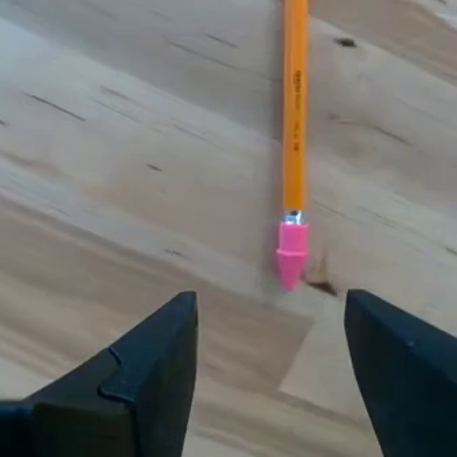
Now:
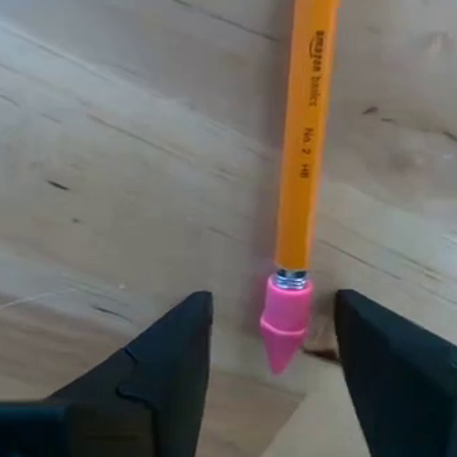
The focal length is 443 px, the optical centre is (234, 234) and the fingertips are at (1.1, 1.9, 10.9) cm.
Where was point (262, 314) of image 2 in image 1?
[277, 247]
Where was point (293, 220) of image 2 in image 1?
[292, 178]
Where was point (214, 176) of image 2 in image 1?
[244, 159]
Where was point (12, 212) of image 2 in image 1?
[127, 186]
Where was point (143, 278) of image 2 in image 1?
[202, 230]
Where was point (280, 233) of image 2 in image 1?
[285, 188]
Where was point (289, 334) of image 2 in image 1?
[295, 254]
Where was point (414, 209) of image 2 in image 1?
[369, 178]
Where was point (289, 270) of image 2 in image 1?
[292, 210]
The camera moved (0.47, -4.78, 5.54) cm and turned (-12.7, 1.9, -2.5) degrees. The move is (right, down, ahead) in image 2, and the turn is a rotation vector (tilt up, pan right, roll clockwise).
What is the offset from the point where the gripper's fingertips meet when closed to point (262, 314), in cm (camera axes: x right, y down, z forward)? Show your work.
In image 1: (277, 247)
Lens distortion: small
With the camera's turn undone = (277, 247) rotated by (12.7, -1.9, 2.5) degrees = (264, 149)
Disparity in y = 149 - 314 = -165 px
Pixels from centre = 149 - 234 = -85 px
Depth = (focal length * move down - pixels from centre * move ahead) / disparity = (443 * (-4.78) - (-85) * 5.54) / (-165) = (-2117.54 - (-470.9)) / (-165) = -1646.64 / (-165) = 10.0 cm
Right of the camera = (x - centre x) * depth / focal length = (262 - 234) * 10.0 / 443 = 0.6 cm
Down from the camera = (y - centre y) * depth / focal length = (314 - 234) * 10.0 / 443 = 1.8 cm
Offset = (right, down, depth) - fingertips = (0.6, 1.8, 10.0) - (1.1, 1.9, 10.9) = (-0.5, -0.1, -0.9) cm
Between the fingers? yes
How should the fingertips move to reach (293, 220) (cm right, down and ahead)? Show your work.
In image 1: (292, 178)
Lens distortion: small
With the camera's turn undone = (292, 178) rotated by (12.7, -1.9, 2.5) degrees = (285, 77)
Disparity in y = 77 - 220 = -143 px
Pixels from centre = 77 - 234 = -157 px
Depth = (focal length * move down - pixels from centre * move ahead) / disparity = (443 * (-4.78) - (-157) * 5.54) / (-143) = (-2117.54 - (-869.78)) / (-143) = -1247.76 / (-143) = 8.7 cm
Right of the camera = (x - centre x) * depth / focal length = (293 - 234) * 8.7 / 443 = 1.2 cm
Down from the camera = (y - centre y) * depth / focal length = (220 - 234) * 8.7 / 443 = -0.3 cm
Offset = (right, down, depth) - fingertips = (1.2, -0.3, 8.7) - (1.1, 1.9, 10.9) = (0.1, -2.2, -2.2) cm
Between the fingers? no
